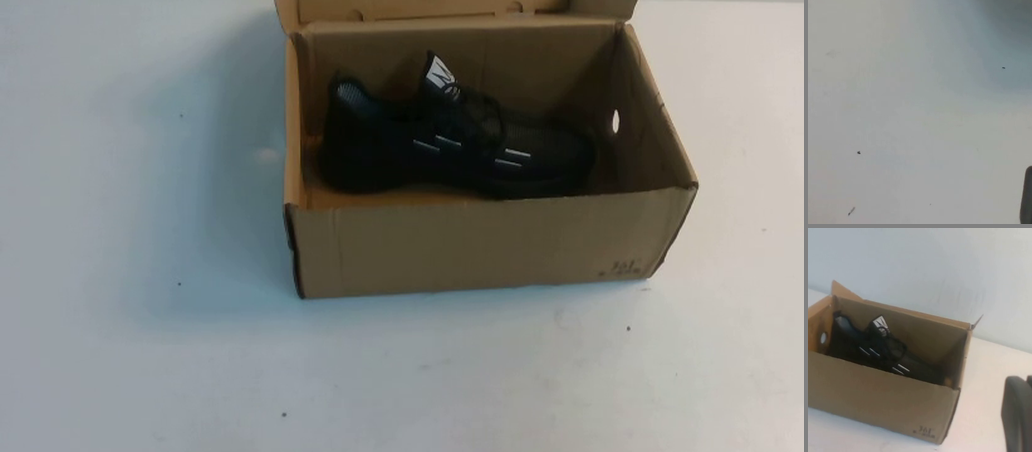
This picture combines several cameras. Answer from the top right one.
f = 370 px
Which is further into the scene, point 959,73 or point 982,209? Point 959,73.
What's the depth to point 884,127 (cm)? Approx. 30.4 cm.
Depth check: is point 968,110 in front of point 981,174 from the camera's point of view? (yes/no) No.
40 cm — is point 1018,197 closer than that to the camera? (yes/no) Yes.
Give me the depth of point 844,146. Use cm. Approx. 28.9 cm.
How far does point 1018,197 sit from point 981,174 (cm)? Approx. 3.0 cm.
